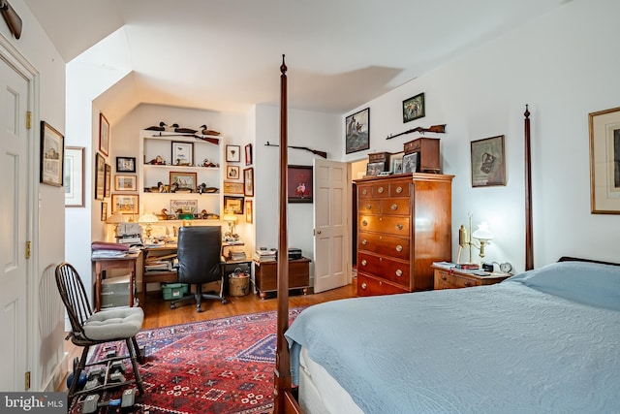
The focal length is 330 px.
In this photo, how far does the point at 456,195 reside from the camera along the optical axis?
3.29 metres

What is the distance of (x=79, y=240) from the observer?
343 cm

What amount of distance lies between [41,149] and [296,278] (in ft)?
10.8

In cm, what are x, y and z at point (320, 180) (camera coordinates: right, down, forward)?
(15, -38, 477)

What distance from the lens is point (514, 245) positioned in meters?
2.74

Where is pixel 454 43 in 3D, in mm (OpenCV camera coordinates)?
(1303, -1474, 2977)

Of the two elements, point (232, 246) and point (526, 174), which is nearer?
point (526, 174)

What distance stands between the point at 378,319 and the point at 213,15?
248 centimetres

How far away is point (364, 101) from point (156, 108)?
301cm

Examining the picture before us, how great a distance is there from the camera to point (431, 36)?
9.34 feet

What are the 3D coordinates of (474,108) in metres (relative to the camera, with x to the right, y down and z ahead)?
(1.55, -0.93, 3.11)

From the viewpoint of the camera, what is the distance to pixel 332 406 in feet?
4.50

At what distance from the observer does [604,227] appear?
219cm

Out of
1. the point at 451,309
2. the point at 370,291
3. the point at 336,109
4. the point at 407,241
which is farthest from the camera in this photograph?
the point at 336,109

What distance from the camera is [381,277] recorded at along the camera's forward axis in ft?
11.5

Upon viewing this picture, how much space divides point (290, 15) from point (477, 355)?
2545 mm

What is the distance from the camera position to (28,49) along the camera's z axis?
1.81 metres

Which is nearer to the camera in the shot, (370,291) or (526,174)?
(526,174)

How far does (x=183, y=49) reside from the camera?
10.2ft

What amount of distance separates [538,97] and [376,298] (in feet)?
6.87

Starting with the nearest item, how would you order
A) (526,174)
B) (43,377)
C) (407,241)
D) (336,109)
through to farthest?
(43,377), (526,174), (407,241), (336,109)

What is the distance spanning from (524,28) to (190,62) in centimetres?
303

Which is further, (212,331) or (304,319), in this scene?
(212,331)
